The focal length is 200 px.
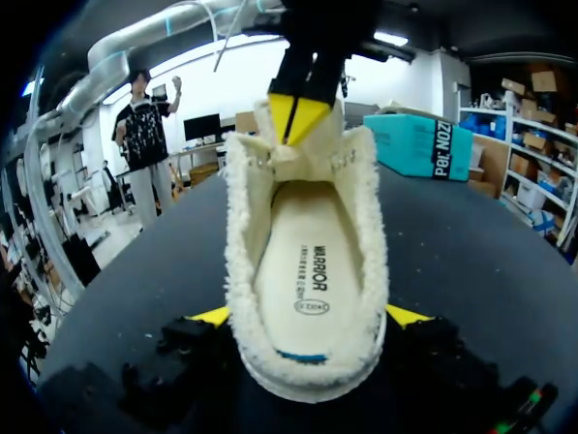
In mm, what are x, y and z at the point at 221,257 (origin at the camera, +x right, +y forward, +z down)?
(-66, 186, 38)

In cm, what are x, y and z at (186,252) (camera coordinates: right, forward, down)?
(-11.2, 19.7, 3.6)

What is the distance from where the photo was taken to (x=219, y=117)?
297.3 centimetres

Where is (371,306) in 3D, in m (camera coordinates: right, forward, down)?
(0.030, 0.066, 0.033)

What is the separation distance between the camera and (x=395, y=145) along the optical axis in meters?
0.427

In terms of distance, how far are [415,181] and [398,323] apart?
0.402m

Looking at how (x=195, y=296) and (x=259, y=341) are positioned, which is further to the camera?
(x=195, y=296)

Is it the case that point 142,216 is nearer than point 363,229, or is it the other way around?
point 363,229

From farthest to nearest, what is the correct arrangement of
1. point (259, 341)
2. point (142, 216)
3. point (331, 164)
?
point (142, 216) → point (331, 164) → point (259, 341)

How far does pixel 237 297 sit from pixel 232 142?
95 mm

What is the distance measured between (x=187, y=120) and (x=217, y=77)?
0.982m

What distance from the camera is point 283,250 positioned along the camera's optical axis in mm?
115

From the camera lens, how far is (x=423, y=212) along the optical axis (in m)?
0.238

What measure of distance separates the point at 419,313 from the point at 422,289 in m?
0.025

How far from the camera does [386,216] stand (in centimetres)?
23.4

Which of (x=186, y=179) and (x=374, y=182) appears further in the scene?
(x=186, y=179)

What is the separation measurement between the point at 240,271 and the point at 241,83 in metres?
3.776

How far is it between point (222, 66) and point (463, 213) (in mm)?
4010

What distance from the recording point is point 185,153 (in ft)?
8.984

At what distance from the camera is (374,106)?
2.725 metres

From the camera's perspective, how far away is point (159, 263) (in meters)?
0.182

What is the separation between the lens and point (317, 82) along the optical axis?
0.370 feet

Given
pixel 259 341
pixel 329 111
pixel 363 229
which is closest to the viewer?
pixel 259 341
